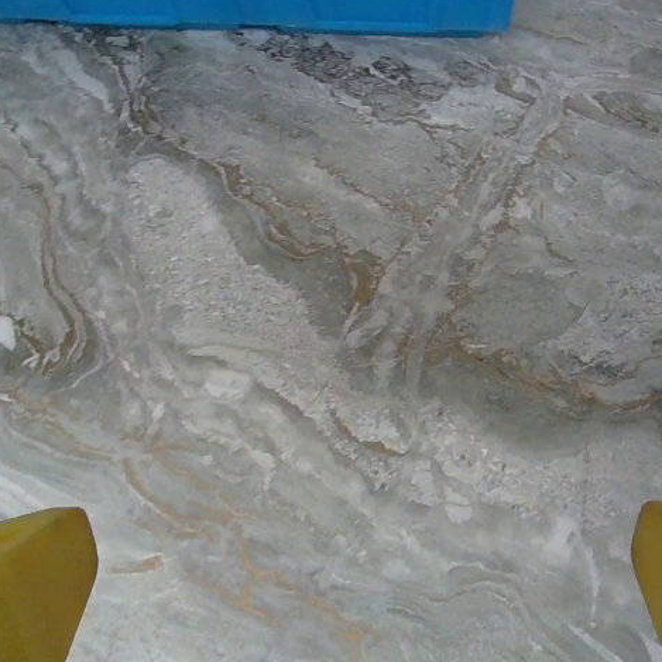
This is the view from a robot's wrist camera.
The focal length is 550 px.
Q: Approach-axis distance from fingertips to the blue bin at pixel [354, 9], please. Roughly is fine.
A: 0.28 m
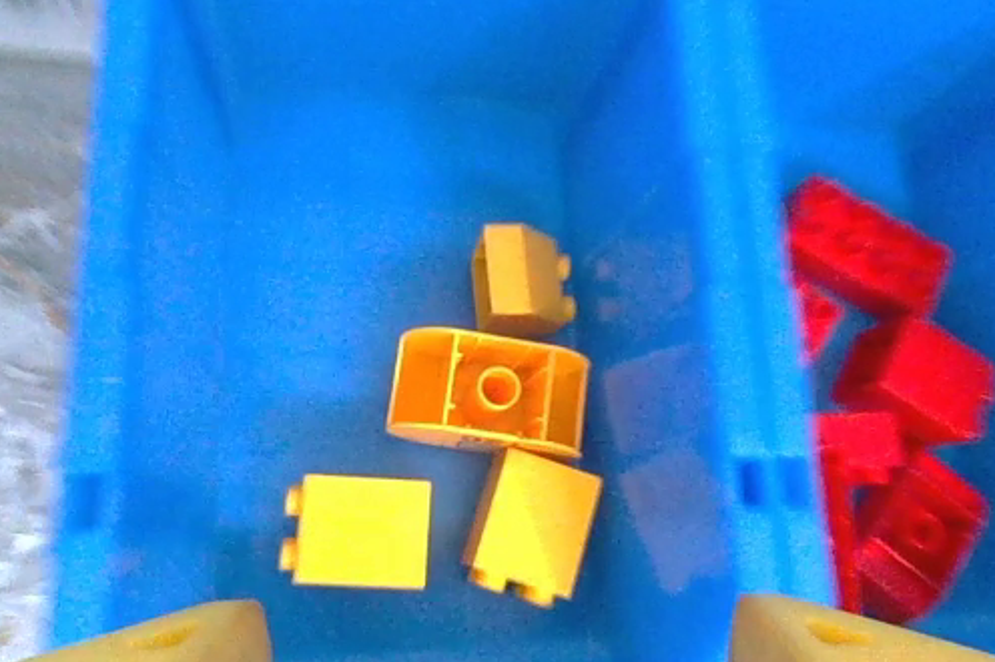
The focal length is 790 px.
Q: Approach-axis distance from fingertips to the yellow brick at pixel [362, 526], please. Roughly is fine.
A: 0.12 m
